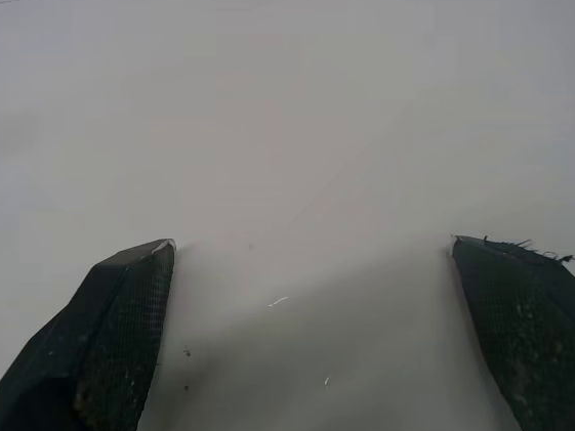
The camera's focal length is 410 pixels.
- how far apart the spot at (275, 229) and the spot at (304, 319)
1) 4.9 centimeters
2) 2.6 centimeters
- 2
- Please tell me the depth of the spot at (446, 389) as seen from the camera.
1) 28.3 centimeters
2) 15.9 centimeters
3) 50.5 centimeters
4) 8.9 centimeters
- 4
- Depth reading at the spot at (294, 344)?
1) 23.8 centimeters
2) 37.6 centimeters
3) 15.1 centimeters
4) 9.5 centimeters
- 4
